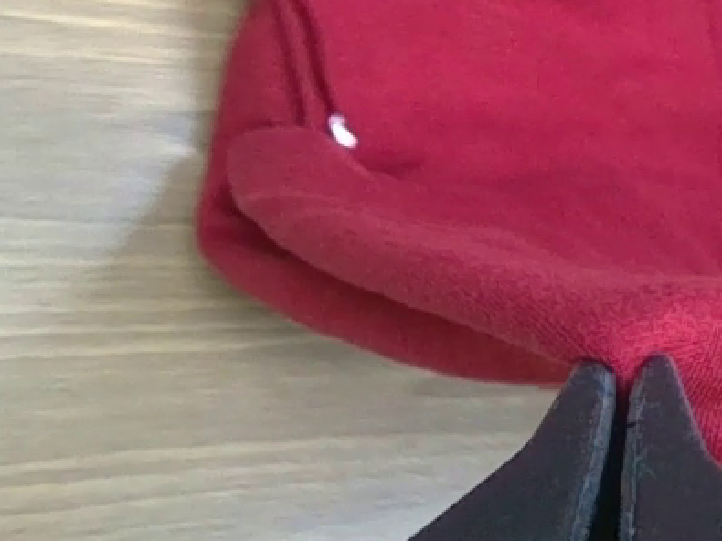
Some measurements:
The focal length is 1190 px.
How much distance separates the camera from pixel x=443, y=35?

340 mm

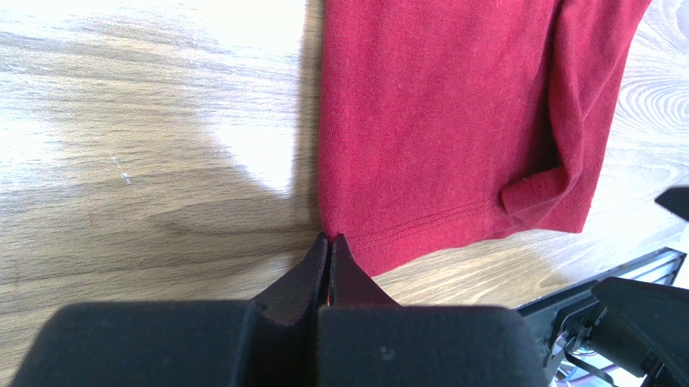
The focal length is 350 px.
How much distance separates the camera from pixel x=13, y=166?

95 mm

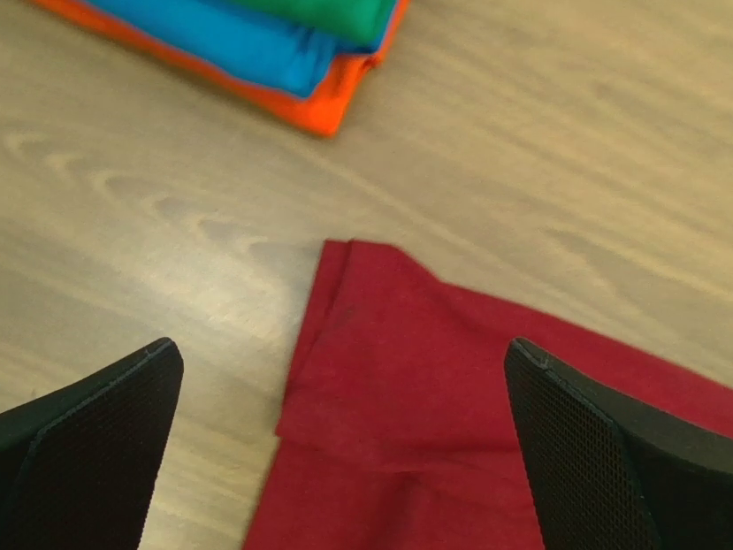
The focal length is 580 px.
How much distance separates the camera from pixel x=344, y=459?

282 mm

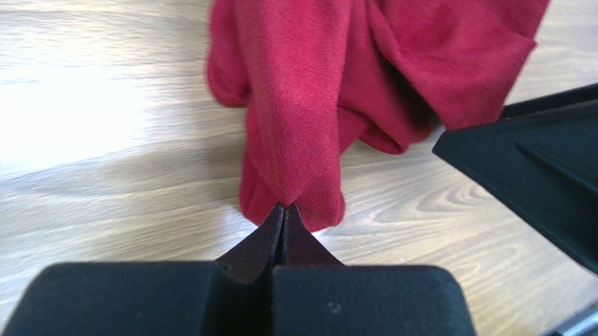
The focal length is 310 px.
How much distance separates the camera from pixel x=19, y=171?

147 mm

